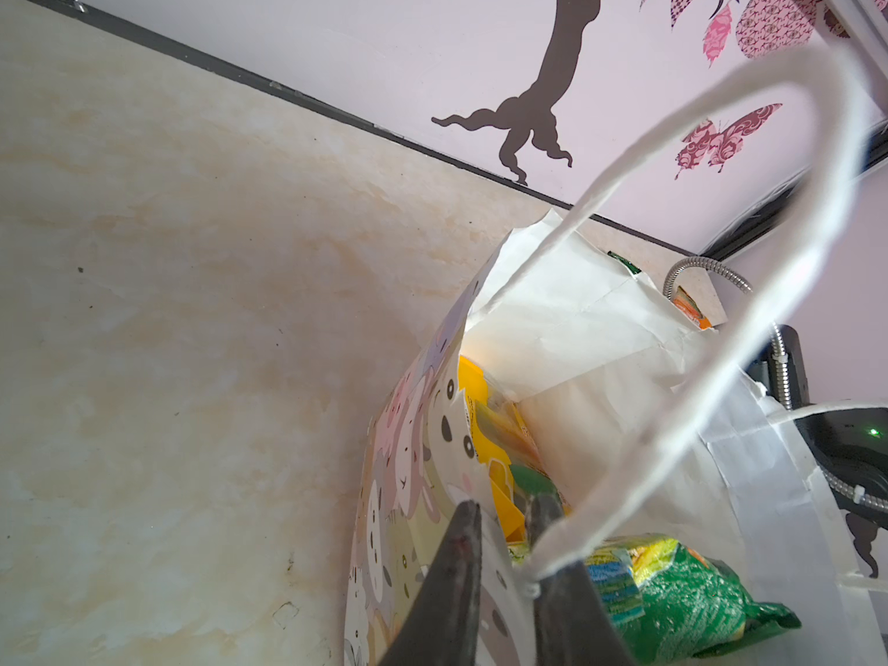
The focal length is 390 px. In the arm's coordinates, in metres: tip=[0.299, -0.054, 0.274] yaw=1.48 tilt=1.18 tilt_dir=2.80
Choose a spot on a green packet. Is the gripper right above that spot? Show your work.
Green packet: at (677, 601)
Where the gripper would land: (410, 553)
Offset right in the image ~ 0.108 m
Offset up in the image ~ -0.012 m
Image right, in the arm's axes = (cos(yaw), sin(yaw)) = (cos(1.48), sin(1.48)) = (0.091, 0.996)
Image up, in the arm's axes = (-sin(yaw), cos(yaw)) = (-0.996, 0.091)
Move = offset right * image right + offset up * image up = 0.108 * (0.091, 0.996) + (-0.012) * (-0.996, 0.091) = (0.022, 0.106) m
New position = tip + move = (0.299, -0.054) + (0.022, 0.106) = (0.321, 0.052) m
Distance to move = sqrt(0.022**2 + 0.106**2) = 0.108 m
Lined up (within 0.02 m)? 0.108 >= 0.02, so no
